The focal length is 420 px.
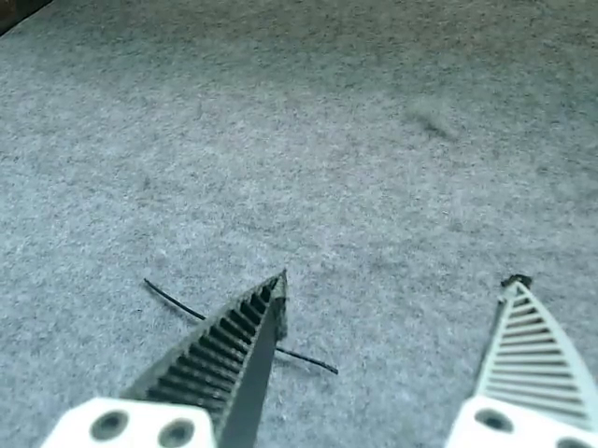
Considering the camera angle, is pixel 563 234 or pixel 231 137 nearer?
pixel 563 234

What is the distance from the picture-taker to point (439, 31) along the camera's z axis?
33.1 cm

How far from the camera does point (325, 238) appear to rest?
22.3 centimetres

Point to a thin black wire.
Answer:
(177, 303)

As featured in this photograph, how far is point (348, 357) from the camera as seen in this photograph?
0.603 feet

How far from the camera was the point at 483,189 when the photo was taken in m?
0.23

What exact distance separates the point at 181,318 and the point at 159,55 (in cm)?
24.8

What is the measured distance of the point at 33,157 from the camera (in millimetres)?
291

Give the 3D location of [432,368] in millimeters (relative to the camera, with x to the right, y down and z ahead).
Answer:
(56, 61, 177)

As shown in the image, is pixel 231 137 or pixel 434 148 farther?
pixel 231 137

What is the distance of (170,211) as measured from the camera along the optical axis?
247 mm

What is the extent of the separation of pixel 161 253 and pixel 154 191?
0.158ft

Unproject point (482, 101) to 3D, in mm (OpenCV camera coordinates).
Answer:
(120, -79, 275)

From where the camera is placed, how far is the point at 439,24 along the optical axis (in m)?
0.34

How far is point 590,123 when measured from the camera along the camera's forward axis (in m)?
0.25

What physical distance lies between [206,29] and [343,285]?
0.28m

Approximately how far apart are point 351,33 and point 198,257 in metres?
0.23

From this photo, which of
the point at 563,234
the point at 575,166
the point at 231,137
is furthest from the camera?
the point at 231,137
